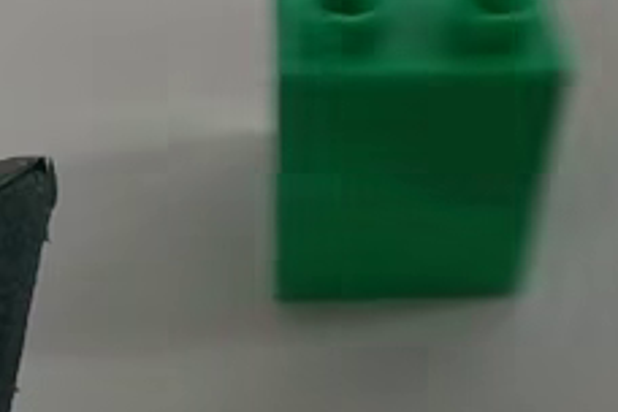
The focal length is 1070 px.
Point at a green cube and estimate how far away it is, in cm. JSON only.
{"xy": [418, 98], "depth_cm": 11.6}
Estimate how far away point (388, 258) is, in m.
0.131
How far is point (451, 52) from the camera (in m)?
0.117
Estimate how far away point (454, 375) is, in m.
0.127
